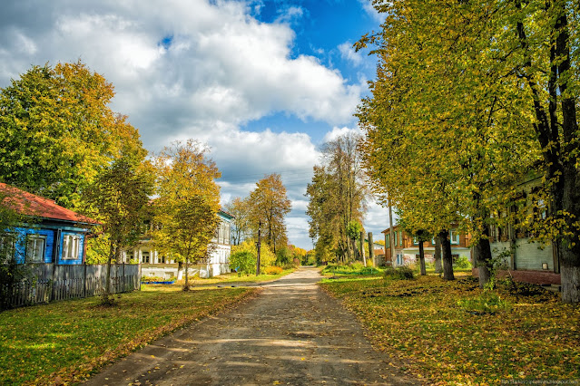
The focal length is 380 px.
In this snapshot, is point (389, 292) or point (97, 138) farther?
point (97, 138)

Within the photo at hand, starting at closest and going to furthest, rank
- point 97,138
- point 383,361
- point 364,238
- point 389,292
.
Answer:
point 383,361 → point 389,292 → point 97,138 → point 364,238

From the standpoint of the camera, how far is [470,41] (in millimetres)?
10766

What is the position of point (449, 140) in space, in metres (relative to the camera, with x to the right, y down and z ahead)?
(5.04, -1.65, 11.86)

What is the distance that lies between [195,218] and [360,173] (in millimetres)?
23627

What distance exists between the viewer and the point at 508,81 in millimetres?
10094

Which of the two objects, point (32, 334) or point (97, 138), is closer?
point (32, 334)

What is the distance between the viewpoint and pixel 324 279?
1276 inches

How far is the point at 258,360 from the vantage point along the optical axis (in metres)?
7.27

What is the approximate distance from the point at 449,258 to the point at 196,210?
15.3m

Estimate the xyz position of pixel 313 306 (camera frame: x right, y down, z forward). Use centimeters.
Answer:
(97, 470, 1553)

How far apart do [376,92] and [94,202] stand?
14.1 metres

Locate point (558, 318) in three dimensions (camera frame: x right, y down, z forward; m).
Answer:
(6.37, 2.98, 8.92)

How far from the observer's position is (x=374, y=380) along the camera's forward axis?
6.05m

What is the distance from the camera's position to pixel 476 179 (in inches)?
427

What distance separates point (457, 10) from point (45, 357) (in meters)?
13.8

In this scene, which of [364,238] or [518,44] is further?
[364,238]

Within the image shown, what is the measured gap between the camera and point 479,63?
10.2m

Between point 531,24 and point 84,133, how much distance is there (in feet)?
91.8

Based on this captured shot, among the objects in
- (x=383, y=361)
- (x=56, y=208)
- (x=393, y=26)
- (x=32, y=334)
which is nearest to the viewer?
(x=383, y=361)

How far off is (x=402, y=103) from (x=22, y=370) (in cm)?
1534

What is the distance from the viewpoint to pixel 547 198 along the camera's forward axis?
1069cm

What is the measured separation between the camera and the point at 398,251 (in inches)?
2125
